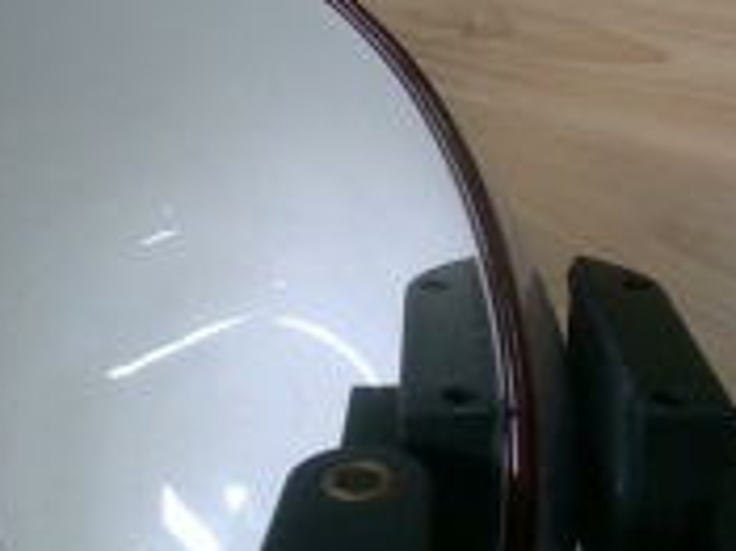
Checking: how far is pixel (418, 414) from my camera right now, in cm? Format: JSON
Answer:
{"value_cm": 7.8}
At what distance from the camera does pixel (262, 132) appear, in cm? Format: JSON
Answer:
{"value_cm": 17.5}
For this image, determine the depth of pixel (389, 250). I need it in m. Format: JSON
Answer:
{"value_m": 0.166}
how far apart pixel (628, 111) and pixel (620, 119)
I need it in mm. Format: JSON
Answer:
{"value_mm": 4}
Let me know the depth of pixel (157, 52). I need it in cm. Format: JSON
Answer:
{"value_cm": 17.3}
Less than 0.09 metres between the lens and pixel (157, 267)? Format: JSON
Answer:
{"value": false}
